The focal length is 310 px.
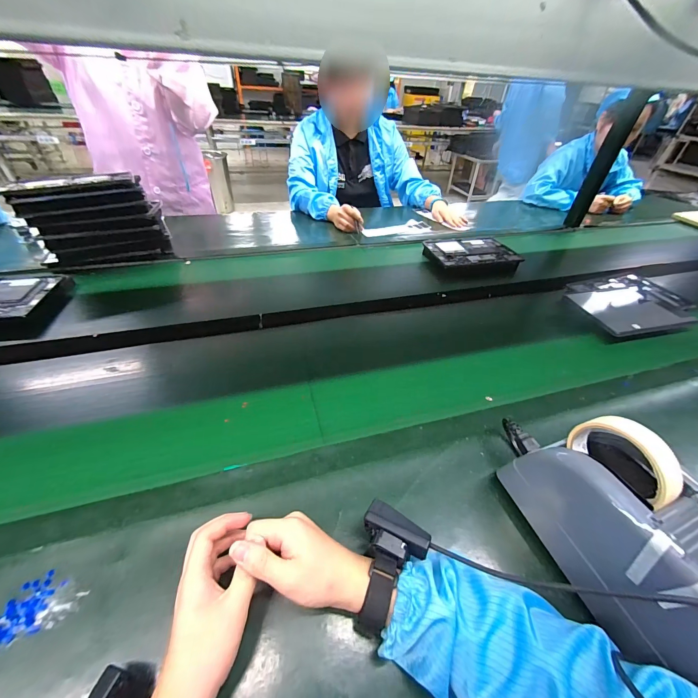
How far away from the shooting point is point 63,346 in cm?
58.4

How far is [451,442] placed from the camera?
1.507 feet

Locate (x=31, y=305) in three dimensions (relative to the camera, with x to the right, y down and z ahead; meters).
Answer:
(-0.628, -0.085, 0.605)

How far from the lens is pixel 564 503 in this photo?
1.111 feet

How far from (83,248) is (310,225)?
0.69 metres

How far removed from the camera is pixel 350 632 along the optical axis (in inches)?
12.24

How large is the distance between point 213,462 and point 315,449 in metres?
0.14

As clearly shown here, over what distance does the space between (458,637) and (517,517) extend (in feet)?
0.59

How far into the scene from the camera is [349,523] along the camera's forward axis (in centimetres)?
37.5

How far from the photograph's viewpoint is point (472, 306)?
796 mm

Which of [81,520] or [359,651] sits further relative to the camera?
[81,520]

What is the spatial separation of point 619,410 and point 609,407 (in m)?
0.01

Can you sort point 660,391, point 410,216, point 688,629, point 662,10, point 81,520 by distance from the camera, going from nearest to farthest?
point 662,10 < point 688,629 < point 81,520 < point 660,391 < point 410,216

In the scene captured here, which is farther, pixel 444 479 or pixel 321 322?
pixel 321 322

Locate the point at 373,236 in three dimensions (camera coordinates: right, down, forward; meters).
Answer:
(0.083, -0.384, 1.042)

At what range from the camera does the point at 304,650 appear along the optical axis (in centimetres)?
29.7

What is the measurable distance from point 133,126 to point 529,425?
1309mm

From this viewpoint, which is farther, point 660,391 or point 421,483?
point 660,391

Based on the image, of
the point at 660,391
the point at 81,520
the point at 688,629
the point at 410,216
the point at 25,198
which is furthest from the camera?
the point at 410,216

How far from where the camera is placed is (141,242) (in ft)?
2.67

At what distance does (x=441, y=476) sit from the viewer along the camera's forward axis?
425 mm

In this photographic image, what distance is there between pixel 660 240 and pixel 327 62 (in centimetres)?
150.7

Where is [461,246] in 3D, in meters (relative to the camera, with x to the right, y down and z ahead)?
(0.343, -0.313, 0.934)
